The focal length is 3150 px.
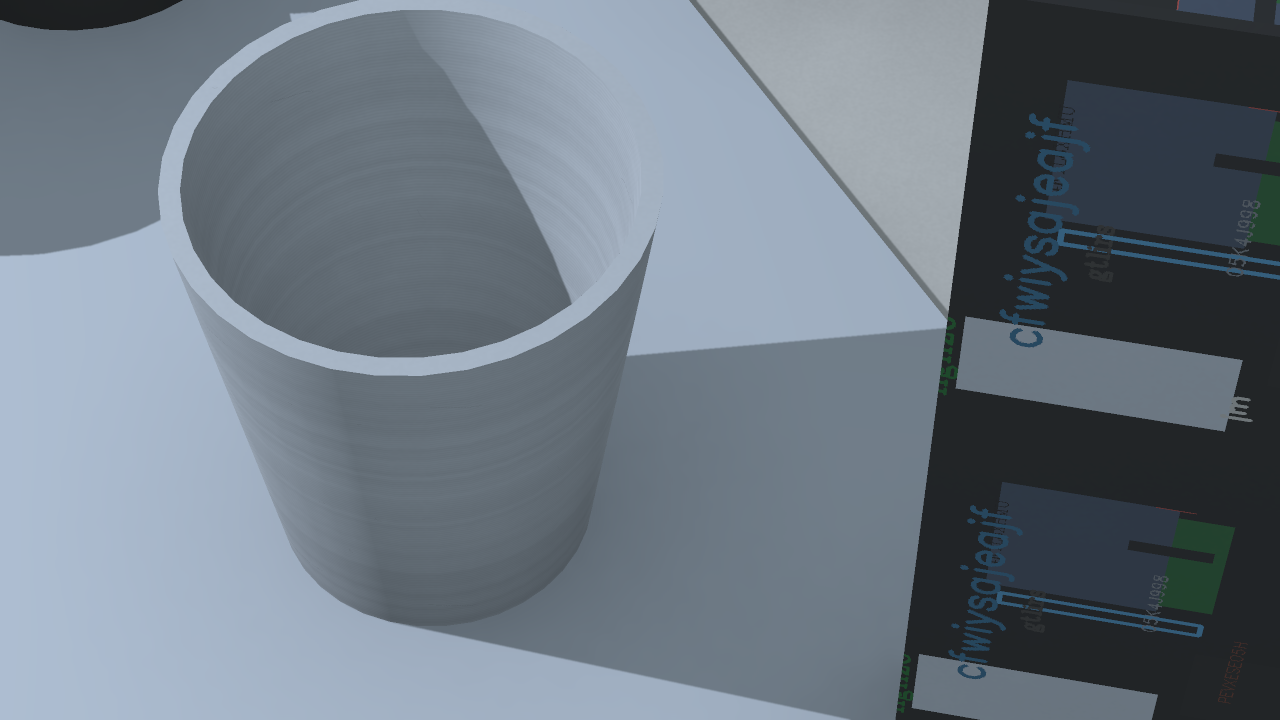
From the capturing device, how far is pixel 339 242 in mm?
477

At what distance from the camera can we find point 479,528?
451 mm

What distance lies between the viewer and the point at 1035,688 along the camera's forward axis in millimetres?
410

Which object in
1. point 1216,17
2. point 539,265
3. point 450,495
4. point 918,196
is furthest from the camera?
point 918,196

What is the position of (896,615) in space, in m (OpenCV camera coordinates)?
(0.039, 0.039, 0.478)

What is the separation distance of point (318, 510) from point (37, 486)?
2.45 inches

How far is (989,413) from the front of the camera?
36.6 centimetres

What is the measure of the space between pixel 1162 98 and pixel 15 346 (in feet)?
0.805

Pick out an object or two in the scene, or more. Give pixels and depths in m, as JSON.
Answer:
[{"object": "cup", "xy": [419, 249], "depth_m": 0.483}]

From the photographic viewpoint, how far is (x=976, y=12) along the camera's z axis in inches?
22.03

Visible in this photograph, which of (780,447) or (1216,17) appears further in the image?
(780,447)

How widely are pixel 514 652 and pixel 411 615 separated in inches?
0.65

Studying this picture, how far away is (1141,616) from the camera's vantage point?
1.287 feet

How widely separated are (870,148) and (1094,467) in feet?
0.580

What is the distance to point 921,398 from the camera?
0.504 metres

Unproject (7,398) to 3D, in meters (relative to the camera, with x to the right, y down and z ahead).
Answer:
(-0.101, 0.006, 0.503)

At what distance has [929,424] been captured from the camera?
0.500 meters

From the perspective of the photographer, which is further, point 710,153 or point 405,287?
point 710,153
